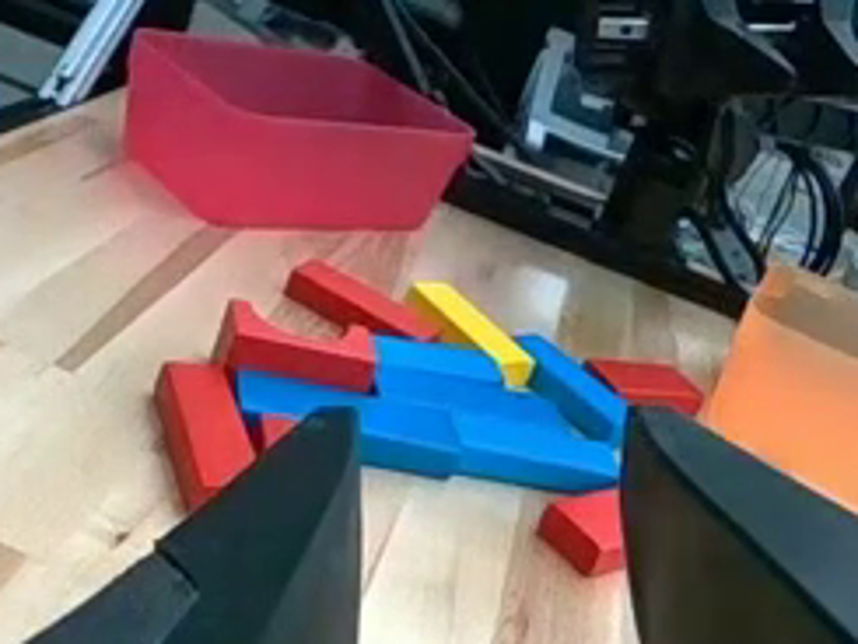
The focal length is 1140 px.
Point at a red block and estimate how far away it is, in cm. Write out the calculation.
Location: (327, 292)
Endpoints: (292, 274), (430, 342)
Apparent size = sqrt((430 - 292)^2 + (342 - 274)^2) = 154 px
True size: about 7.5 cm
Depth = focal length * true size / apparent size = 1140 * 7.5 / 154 = 55.5 cm
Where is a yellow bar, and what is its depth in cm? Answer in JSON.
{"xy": [436, 295], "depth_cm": 57.6}
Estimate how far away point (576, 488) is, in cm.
47.3
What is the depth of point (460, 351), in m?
0.521
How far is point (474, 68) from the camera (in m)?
1.165
